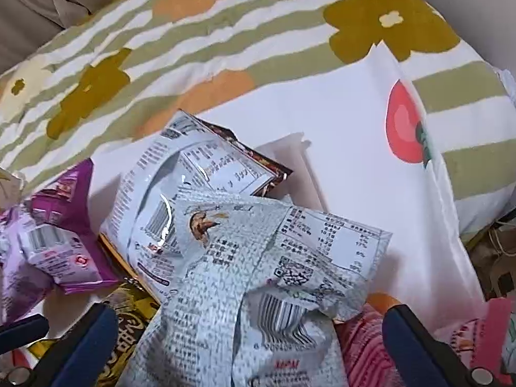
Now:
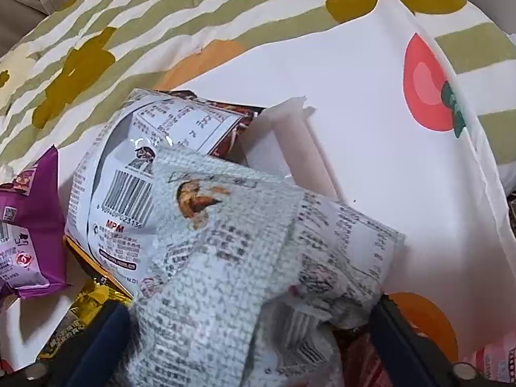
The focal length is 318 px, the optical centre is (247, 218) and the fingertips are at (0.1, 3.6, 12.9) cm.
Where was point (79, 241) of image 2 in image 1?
[117, 247]
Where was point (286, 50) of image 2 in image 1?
[291, 90]
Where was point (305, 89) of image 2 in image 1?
[304, 125]
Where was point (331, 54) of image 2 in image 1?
[329, 96]
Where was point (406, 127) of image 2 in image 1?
[385, 159]
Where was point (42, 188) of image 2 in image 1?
[78, 197]
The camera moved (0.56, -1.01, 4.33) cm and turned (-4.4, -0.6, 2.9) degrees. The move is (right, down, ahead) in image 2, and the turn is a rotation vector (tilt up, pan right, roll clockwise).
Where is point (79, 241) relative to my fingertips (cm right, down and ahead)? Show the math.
In image 1: (117, 247)
Lens distortion: too large to triangulate
Estimated depth ~ 16.1 cm
Right of the camera ~ -9.5 cm
Down from the camera ~ 1.3 cm
From the fingertips = (right, down, depth) - fingertips = (-9.5, 1.3, 16.1) - (0.1, 3.6, 12.9) = (-9.6, -2.3, 3.2) cm
Between the fingers? no
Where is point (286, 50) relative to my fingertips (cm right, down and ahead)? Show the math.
In image 1: (291, 90)
Lens distortion: too large to triangulate
Estimated depth ~ 21.3 cm
Right of the camera ~ 3.0 cm
Down from the camera ~ -12.6 cm
From the fingertips = (right, down, depth) - fingertips = (3.0, -12.6, 21.3) - (0.1, 3.6, 12.9) = (2.9, -16.2, 8.4) cm
Between the fingers? no
